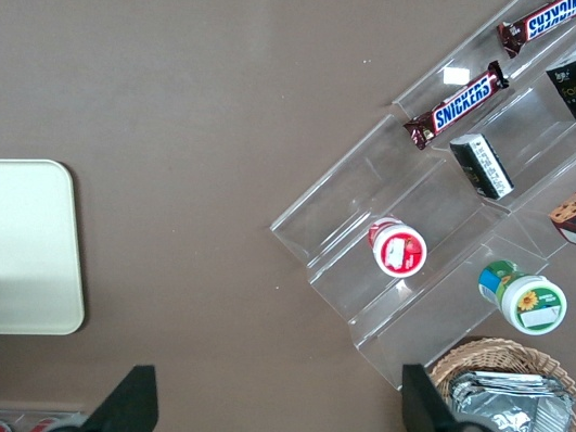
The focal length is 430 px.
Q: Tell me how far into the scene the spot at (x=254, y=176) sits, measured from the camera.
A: 608 mm.
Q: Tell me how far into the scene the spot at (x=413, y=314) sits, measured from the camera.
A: 508 mm.
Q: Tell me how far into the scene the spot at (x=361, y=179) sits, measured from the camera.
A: 595 mm.
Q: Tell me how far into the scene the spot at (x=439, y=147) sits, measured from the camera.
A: 568 mm.
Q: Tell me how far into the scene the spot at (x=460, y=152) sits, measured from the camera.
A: 448 mm.
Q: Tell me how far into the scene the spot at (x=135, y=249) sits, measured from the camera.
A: 636 mm.
